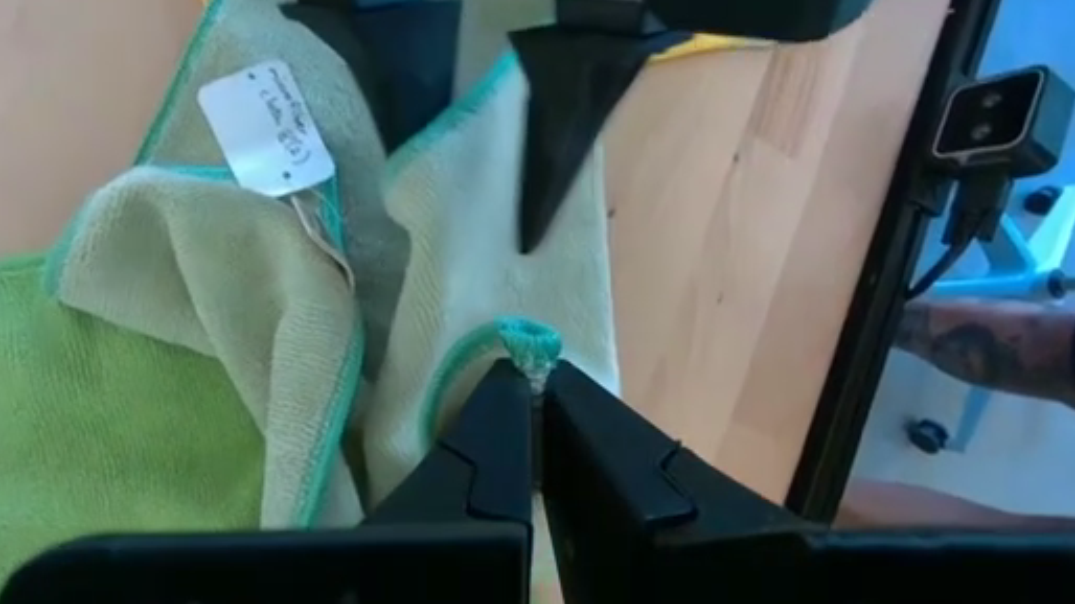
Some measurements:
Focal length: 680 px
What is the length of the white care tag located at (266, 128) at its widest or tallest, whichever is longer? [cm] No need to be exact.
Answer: It comes to about 5 centimetres.
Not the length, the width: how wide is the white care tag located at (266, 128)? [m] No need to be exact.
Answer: Close to 0.04 metres.
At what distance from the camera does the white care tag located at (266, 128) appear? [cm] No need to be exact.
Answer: Somewhere near 26 centimetres.
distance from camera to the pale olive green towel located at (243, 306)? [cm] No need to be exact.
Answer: Depth: 24 centimetres.
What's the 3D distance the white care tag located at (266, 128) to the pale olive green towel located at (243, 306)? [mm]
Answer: It's about 73 millimetres.
